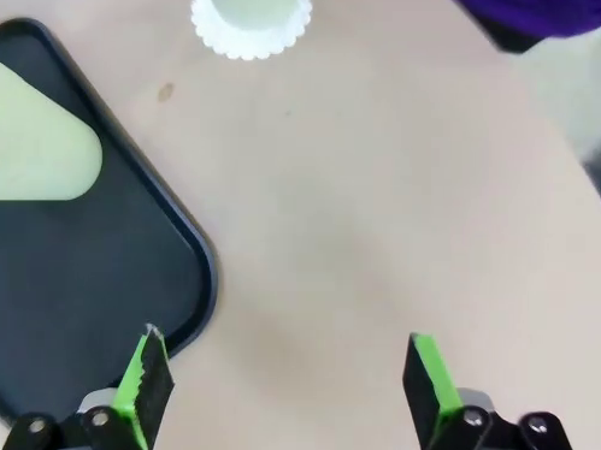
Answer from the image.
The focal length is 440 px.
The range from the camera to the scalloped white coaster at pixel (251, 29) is 315mm.
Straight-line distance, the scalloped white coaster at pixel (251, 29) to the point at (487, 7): 346mm.
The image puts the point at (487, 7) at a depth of 477mm.
